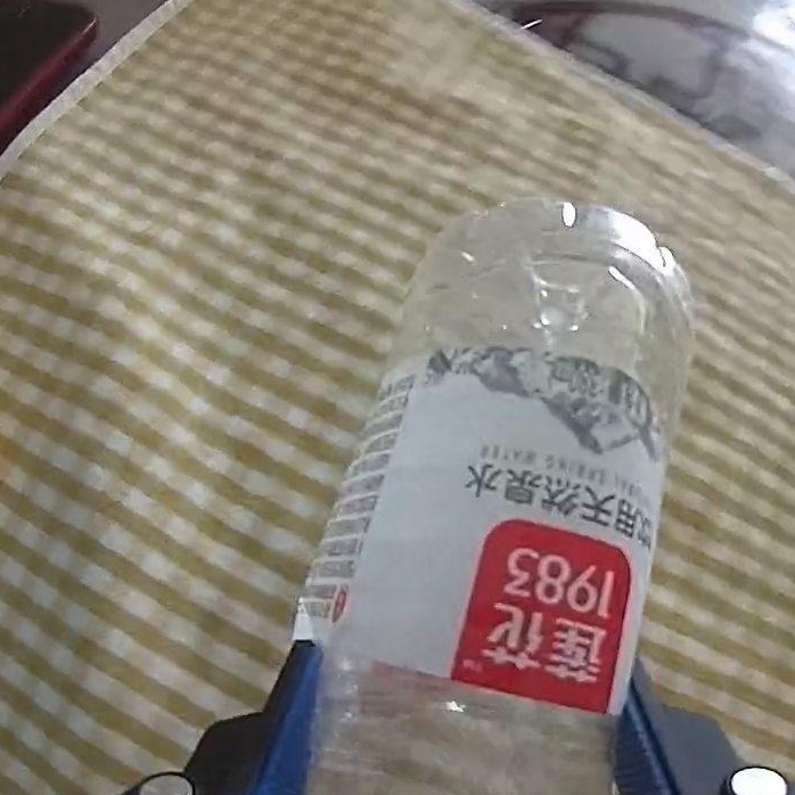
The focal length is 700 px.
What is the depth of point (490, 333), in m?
0.110
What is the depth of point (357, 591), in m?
0.101
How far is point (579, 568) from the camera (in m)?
0.099
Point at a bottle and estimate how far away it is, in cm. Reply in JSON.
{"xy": [472, 599], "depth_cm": 9.7}
